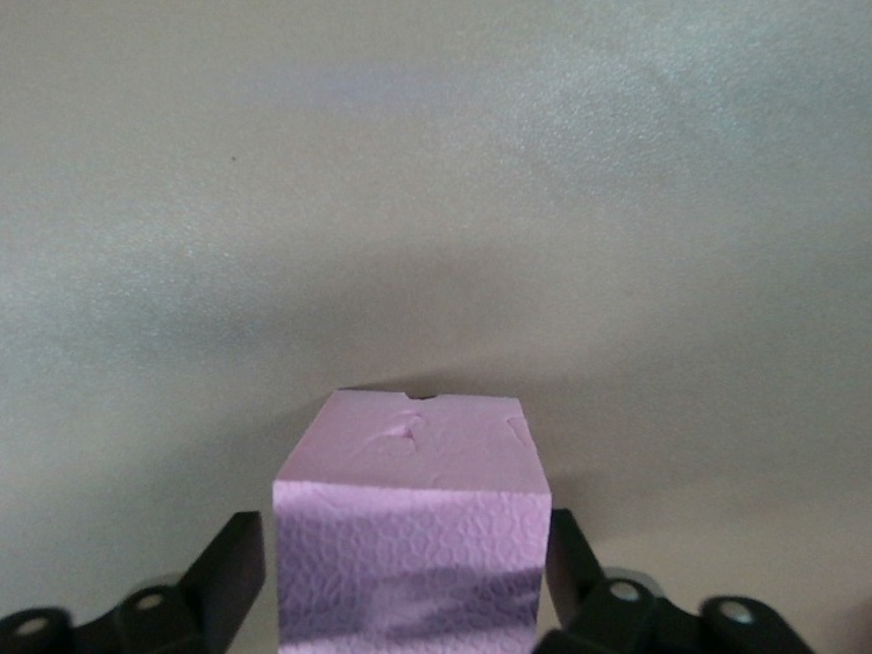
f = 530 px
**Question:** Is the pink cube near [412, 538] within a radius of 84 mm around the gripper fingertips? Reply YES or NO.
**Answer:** YES

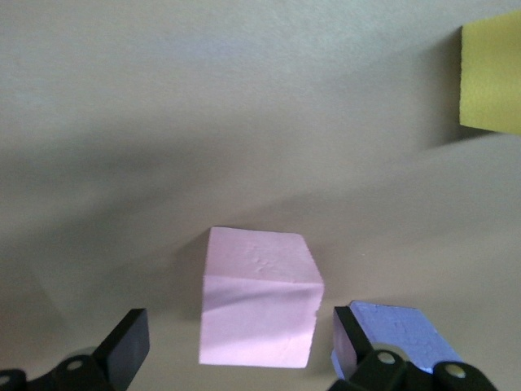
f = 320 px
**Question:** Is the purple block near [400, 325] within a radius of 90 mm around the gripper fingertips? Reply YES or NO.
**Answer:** NO

